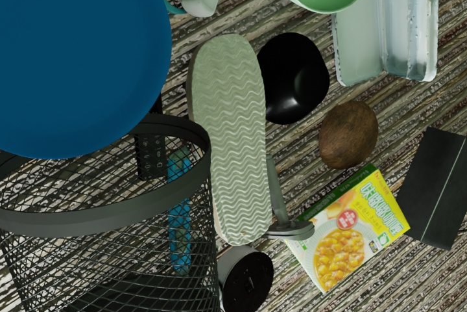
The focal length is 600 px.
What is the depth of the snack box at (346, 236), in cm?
87.2
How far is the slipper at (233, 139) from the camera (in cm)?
74.1
